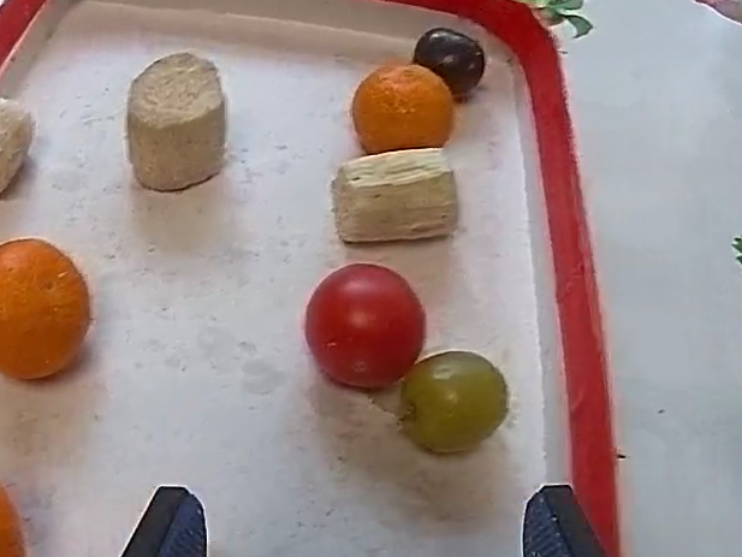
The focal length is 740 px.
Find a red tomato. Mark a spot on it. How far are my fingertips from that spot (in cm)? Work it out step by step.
Where the fingertips would meet: pixel (359, 505), depth: about 13.1 cm
Red tomato: pixel (362, 318), depth: about 18.4 cm
Forward = object depth - fingertip depth = 18.4 - 13.1 = 5.3 cm
Right of the fingertips: about 0.1 cm
Down from the fingertips: about -3.3 cm
Total distance = sqrt(forward^2 + right^2 + down^2) = sqrt(5.3^2 + 0.1^2 + (-3.3)^2) = 6.2 cm
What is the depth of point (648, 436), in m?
0.209
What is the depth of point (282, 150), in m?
0.248
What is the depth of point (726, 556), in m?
0.189
